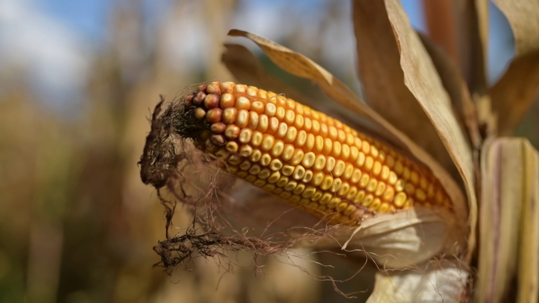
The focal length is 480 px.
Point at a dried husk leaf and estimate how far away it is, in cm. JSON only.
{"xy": [359, 109], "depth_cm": 26.1}
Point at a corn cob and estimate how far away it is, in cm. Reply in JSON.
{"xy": [304, 155], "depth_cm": 21.5}
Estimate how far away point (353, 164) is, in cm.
23.3
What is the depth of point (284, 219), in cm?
26.8
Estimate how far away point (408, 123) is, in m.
0.276
